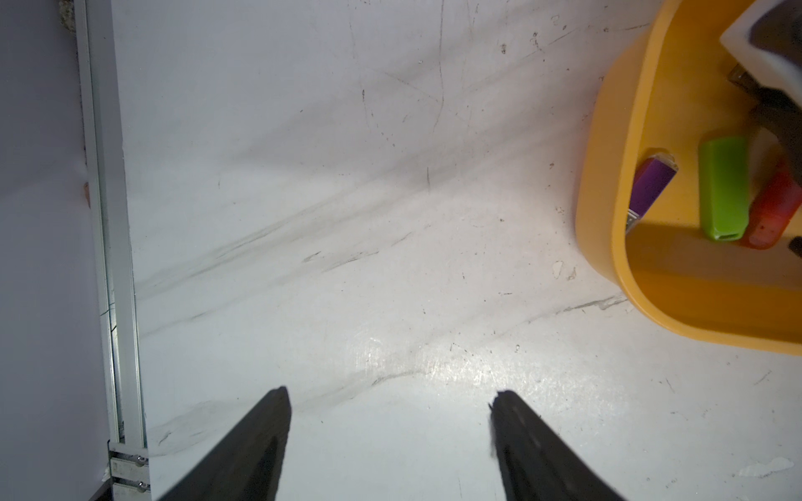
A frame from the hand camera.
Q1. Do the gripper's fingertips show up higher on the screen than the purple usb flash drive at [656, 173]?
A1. No.

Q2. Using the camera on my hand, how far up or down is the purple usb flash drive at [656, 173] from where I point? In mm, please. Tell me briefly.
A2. Looks like 48 millimetres up.

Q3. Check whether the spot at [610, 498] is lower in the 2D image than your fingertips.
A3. Yes.

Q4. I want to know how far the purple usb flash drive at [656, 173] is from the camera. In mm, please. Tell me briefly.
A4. Somewhere near 173 millimetres.

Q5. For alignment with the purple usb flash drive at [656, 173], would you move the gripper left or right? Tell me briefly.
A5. Should be right.

